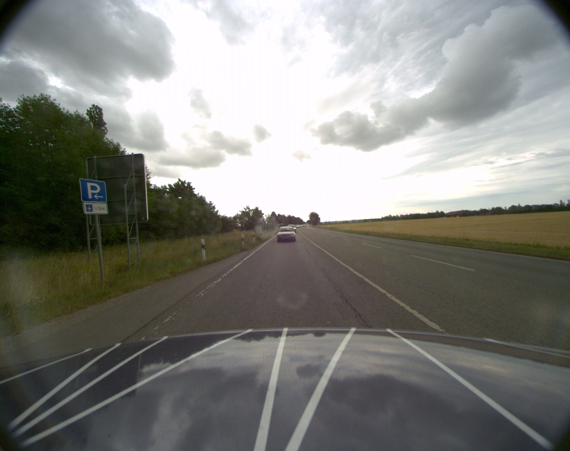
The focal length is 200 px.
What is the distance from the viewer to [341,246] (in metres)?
13.9

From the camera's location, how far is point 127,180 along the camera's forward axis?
322 inches

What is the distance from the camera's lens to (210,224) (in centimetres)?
3295

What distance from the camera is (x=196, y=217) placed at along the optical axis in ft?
83.6

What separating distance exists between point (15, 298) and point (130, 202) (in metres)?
4.61

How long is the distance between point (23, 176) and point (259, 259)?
14.4 meters

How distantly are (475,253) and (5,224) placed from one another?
23498mm

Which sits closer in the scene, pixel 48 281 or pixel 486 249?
pixel 48 281

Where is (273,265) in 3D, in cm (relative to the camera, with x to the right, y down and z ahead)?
(-53, 159, 853)

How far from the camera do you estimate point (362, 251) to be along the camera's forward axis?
11366 millimetres

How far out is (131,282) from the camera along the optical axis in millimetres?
6430

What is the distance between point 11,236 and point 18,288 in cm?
791

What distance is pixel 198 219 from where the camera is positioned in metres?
25.9

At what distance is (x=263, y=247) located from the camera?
15.7 m

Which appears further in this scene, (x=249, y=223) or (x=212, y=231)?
(x=249, y=223)

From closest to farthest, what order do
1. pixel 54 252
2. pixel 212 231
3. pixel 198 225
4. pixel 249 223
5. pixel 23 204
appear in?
pixel 23 204, pixel 54 252, pixel 198 225, pixel 212 231, pixel 249 223

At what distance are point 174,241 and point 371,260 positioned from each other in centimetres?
1804

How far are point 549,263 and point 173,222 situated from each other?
26389 mm

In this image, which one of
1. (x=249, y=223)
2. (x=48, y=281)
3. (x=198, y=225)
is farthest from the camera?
(x=249, y=223)

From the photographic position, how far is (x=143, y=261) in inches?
352

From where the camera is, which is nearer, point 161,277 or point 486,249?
point 161,277

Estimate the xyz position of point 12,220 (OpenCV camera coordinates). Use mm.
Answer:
(-13962, -347, 10202)

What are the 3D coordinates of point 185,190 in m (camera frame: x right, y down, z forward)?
(-20.28, -7.45, 40.44)
